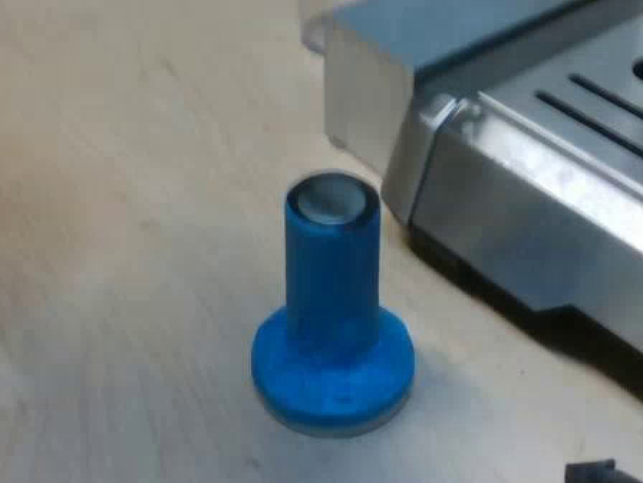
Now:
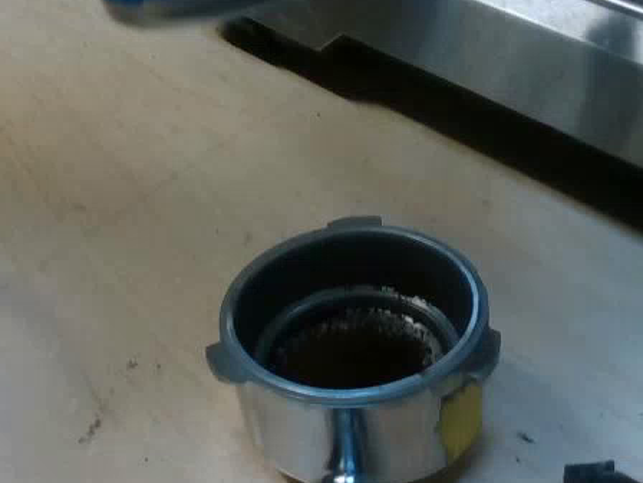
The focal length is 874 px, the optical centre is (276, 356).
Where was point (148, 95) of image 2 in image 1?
hidden
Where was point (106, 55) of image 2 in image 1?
[282, 254]
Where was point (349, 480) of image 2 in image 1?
out of view
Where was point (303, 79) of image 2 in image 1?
[503, 321]
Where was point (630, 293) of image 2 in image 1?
out of view
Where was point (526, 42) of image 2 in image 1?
out of view
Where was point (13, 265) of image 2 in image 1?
out of view
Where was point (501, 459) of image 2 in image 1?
out of view
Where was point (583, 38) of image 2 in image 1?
out of view
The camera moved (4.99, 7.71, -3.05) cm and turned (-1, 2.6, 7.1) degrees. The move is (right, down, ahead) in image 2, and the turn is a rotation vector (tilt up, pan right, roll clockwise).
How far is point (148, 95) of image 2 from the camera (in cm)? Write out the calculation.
In image 1: hidden, so can't triangulate
Depth ≈ 32.8 cm
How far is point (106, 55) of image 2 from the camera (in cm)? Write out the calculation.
In image 1: (282, 254)
Lens distortion: small
With the camera's turn undone = (282, 254) rotated by (1, -2.6, -7.1) degrees = (229, 241)
Shift in y = 241 − 55 = 186 px
Pixels from centre = 241 − 356 = -115 px
Depth = (focal length × move down − pixels from centre × move ahead) ÷ shift = (874 × 7.71 − (-115) × (-3.05)) ÷ 186 = (6738.54 − 350.75) ÷ 186 = 6387.79 ÷ 186 = 34.3 cm
